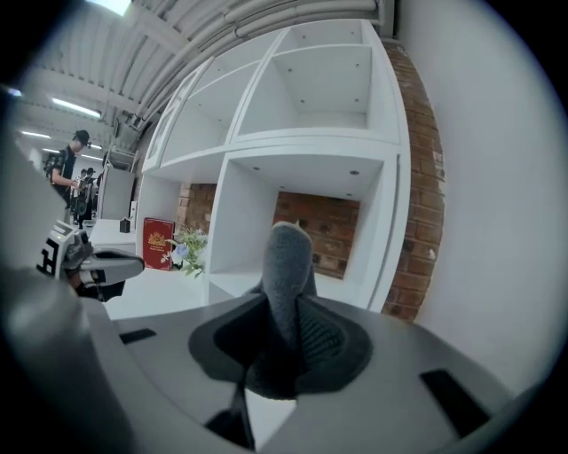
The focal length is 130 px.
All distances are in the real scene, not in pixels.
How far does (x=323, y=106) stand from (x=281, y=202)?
398 millimetres

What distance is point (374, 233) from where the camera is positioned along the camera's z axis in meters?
0.145

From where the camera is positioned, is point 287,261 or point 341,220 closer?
point 287,261

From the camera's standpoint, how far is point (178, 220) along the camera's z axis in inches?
32.16

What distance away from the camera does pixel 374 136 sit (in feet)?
0.455

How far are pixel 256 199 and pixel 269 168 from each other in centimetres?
11.0

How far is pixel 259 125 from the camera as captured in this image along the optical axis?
266mm

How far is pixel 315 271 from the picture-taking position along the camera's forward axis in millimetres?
472

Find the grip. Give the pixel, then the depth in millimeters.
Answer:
(288, 252), 114 millimeters

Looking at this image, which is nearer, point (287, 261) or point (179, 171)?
point (287, 261)

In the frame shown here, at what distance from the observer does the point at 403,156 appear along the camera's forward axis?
0.410ft

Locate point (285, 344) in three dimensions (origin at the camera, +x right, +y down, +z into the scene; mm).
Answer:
(0, 98, 91)

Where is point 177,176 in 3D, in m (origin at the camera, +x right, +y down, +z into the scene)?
(-0.503, -0.240, 0.501)

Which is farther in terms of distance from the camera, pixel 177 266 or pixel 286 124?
pixel 177 266

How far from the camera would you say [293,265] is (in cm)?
11.0

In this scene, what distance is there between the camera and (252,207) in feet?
1.074

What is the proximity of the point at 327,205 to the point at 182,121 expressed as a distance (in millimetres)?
695

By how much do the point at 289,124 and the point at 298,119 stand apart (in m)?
0.086
